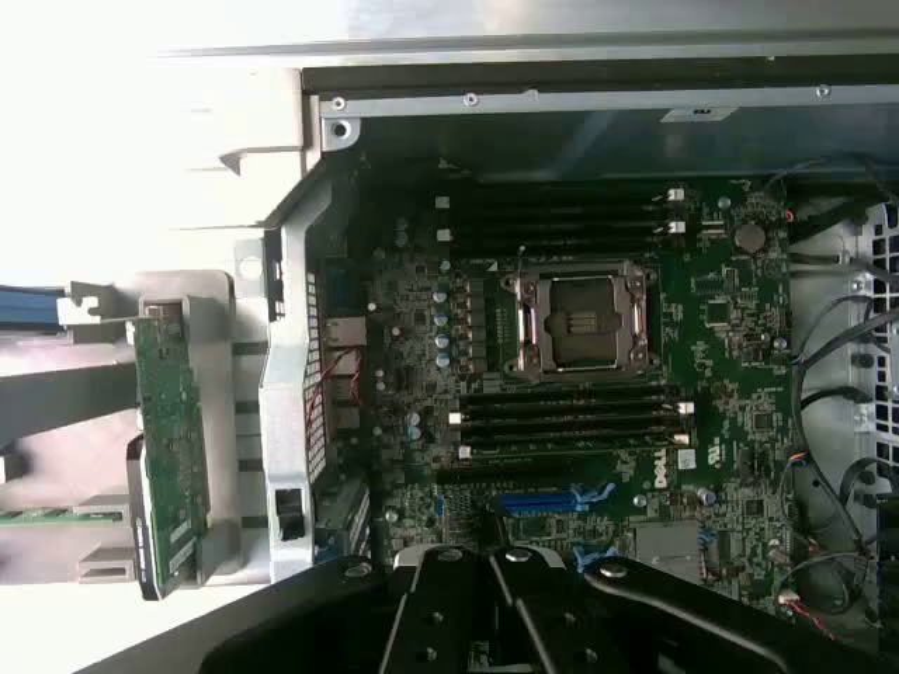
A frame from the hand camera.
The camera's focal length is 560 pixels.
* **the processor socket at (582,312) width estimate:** 8.3 centimeters
